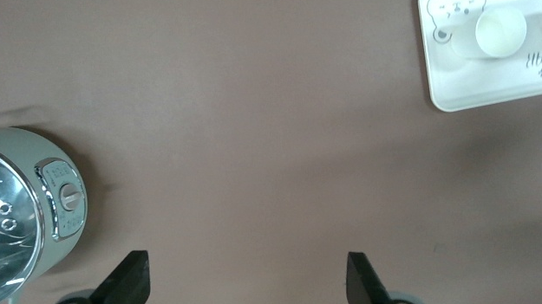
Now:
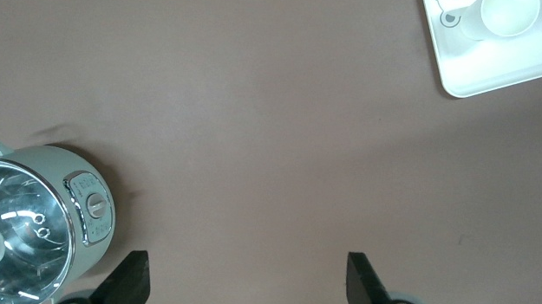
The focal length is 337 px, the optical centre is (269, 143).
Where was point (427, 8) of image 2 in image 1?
[422, 22]
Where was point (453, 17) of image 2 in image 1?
[444, 34]
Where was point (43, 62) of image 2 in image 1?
[16, 35]
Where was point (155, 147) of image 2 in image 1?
[137, 138]
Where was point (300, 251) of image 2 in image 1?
[282, 254]
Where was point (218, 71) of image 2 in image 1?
[212, 64]
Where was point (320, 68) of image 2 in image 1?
[316, 71]
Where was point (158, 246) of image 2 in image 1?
[132, 243]
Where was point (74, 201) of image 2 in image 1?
[45, 190]
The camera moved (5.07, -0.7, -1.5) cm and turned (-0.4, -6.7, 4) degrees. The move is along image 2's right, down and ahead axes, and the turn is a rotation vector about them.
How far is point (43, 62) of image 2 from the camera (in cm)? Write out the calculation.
In image 1: (16, 35)
Lens distortion: small
Without the rotation = (16, 35) rotated by (0.4, 6.7, -4) degrees = (66, 56)
Disparity in x = 66 − 43 = 23 px
Pixels from centre = 66 − 269 = -203 px
Depth = (focal length × move right − pixels from centre × move ahead) ÷ disparity = (337 × 5.07 − (-203) × (-1.5)) ÷ 23 = (1708.59 − 304.5) ÷ 23 = 1404.09 ÷ 23 = 61.0 cm
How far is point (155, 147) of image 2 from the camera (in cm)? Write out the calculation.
In image 1: (137, 138)
Lens distortion: small
Without the rotation = (137, 138) rotated by (0.4, 6.7, -4) degrees = (181, 143)
Disparity in x = 181 − 155 = 26 px
Pixels from centre = 181 − 269 = -88 px
Depth = (focal length × move right − pixels from centre × move ahead) ÷ disparity = (337 × 5.07 − (-88) × (-1.5)) ÷ 26 = (1708.59 − 132) ÷ 26 = 1576.59 ÷ 26 = 60.6 cm
